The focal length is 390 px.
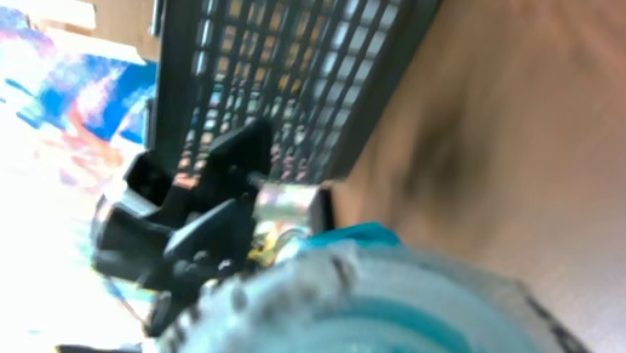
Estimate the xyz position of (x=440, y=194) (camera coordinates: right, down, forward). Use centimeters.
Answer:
(11.4, 1.6, 34.8)

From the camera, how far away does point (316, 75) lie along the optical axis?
451 millimetres

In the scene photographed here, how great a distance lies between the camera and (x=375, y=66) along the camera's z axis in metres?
0.45

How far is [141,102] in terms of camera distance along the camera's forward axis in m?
0.96

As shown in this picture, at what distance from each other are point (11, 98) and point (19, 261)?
0.63 metres

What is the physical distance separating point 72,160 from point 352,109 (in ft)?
2.93

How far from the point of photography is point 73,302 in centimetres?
146.6

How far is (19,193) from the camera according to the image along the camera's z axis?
1126mm

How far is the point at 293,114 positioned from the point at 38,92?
30.01 inches

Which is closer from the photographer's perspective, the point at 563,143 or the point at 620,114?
the point at 620,114

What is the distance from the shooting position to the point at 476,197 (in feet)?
0.99

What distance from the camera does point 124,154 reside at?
3.345 feet

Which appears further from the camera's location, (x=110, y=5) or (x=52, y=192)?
(x=52, y=192)

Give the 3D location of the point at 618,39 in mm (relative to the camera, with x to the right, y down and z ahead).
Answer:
(171, -77, 207)

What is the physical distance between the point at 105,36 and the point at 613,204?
93.6cm

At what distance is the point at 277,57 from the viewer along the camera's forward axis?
429 mm

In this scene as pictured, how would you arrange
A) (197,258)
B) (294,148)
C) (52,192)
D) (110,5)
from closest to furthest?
(197,258) < (294,148) < (110,5) < (52,192)
